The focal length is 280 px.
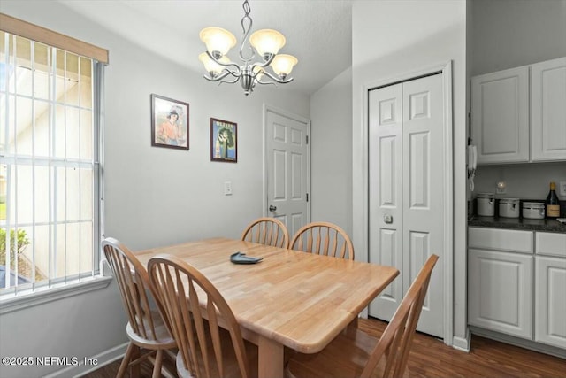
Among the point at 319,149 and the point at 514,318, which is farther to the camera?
the point at 319,149

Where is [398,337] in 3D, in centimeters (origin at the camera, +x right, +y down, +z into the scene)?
(35, 46, 86)

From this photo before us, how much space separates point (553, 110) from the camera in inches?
79.0

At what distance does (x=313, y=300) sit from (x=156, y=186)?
1607 mm

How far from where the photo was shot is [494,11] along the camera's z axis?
8.35 ft

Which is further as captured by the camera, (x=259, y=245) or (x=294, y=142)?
(x=294, y=142)

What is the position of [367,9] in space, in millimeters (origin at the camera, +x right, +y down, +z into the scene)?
(730, -1551, 2412)

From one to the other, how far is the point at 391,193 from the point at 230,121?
5.41 ft

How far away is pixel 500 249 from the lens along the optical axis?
6.52ft

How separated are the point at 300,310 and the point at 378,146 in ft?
5.78

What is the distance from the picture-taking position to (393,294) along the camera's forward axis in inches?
91.7

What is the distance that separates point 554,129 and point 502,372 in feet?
5.56

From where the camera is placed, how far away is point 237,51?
8.70 ft

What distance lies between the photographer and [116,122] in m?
1.93

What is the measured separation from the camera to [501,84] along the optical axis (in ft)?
7.15

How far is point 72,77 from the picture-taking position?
1.77 m

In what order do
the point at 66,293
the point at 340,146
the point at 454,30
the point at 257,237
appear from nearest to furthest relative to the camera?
the point at 66,293 → the point at 454,30 → the point at 257,237 → the point at 340,146

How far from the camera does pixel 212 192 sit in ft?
8.55

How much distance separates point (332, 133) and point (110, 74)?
255 cm

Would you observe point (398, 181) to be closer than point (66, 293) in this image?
No

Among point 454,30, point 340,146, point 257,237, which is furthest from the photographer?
point 340,146

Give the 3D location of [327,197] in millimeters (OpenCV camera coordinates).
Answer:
(593, 117, 3705)

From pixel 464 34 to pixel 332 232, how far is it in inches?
91.6
